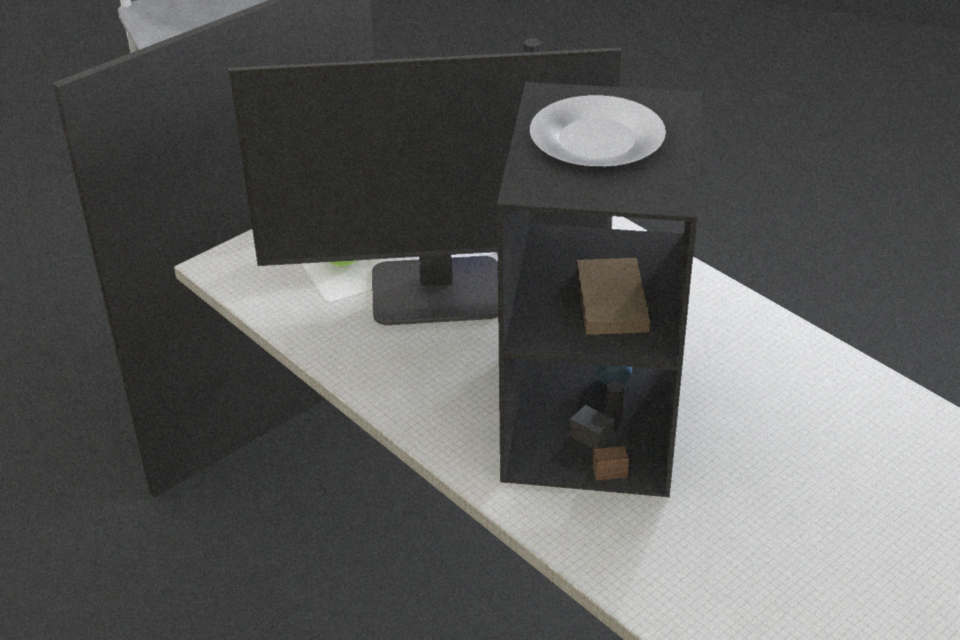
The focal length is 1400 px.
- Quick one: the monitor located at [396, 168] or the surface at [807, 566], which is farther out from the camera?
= monitor located at [396, 168]
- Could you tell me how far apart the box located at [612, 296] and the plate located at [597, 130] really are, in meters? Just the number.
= 0.24
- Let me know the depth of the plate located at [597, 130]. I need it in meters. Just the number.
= 1.85
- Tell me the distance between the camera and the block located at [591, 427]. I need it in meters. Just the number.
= 2.06
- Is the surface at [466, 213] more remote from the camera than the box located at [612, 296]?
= Yes.
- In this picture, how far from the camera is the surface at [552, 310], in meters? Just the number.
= 1.94
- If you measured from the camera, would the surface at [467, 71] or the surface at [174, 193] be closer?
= surface at [467, 71]
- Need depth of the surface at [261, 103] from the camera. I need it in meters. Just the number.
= 2.13
